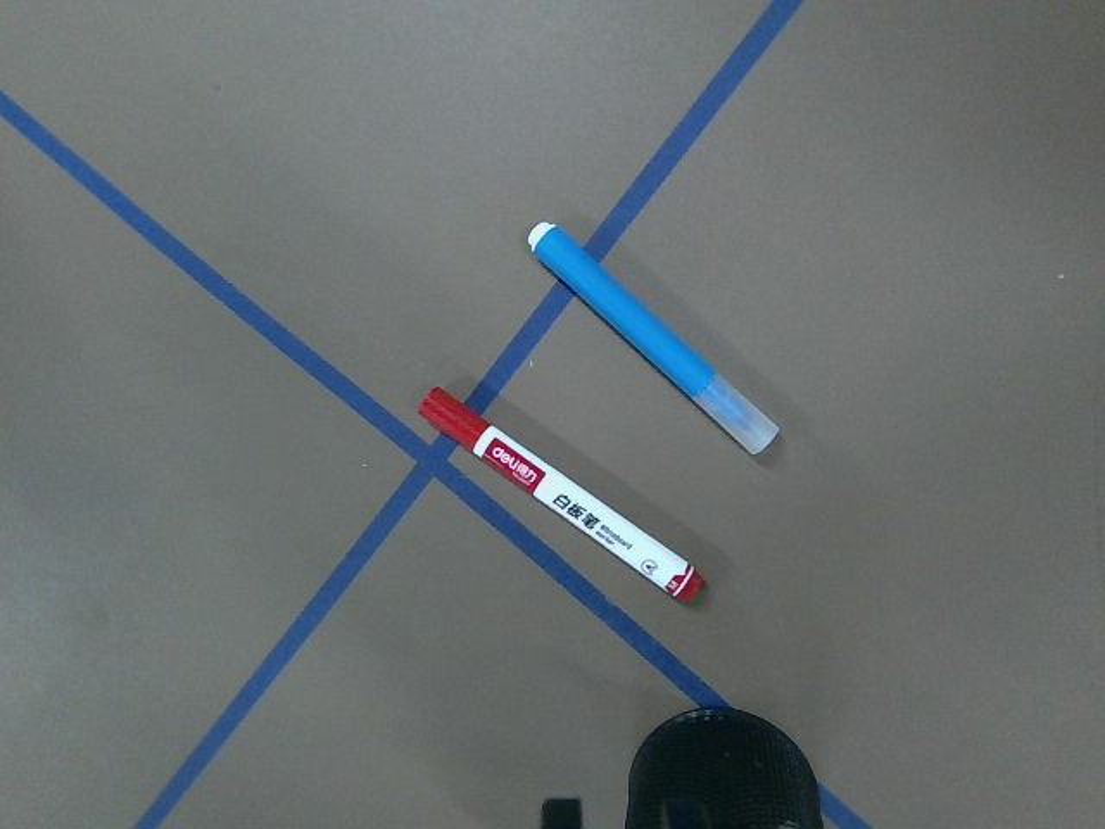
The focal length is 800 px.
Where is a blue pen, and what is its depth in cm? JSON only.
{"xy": [558, 251], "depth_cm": 33.7}
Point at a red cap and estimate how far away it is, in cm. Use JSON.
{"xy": [439, 406], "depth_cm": 35.2}
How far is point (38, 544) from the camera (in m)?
0.41
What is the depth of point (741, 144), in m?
0.33
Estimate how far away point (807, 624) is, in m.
0.34
